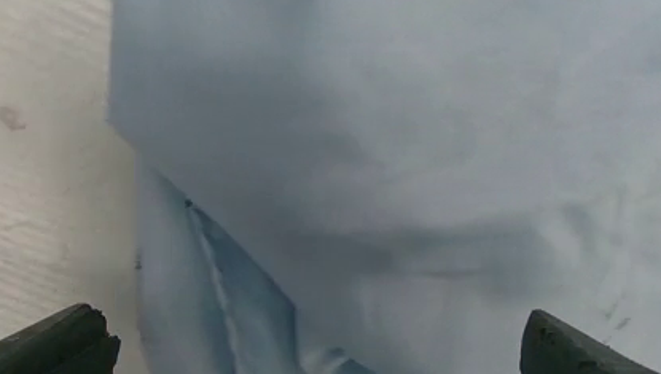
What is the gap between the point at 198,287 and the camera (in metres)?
0.18

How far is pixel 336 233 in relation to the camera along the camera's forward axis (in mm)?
165

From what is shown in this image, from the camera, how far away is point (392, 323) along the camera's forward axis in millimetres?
175

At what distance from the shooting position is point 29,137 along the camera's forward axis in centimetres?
20.3

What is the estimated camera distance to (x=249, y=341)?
0.610ft

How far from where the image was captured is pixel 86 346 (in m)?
0.13

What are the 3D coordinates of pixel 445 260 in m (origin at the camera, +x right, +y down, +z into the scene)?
(0.029, 0.019, 0.171)

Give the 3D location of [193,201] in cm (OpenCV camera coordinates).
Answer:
(-3.7, 0.4, 18.5)

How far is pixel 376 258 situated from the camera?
0.551ft

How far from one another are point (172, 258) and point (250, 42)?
64 millimetres

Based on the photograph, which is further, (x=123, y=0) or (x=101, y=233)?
(x=101, y=233)

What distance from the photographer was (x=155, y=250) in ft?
0.60

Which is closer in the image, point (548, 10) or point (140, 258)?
point (548, 10)

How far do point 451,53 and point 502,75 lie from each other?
13mm

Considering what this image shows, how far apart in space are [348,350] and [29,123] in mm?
113

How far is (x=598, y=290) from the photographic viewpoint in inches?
7.53

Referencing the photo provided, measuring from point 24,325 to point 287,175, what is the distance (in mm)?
107

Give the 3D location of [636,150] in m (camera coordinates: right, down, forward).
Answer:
(0.076, -0.009, 0.172)

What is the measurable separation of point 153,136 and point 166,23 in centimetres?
2.7

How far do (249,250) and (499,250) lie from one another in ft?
0.21

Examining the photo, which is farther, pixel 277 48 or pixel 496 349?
pixel 496 349
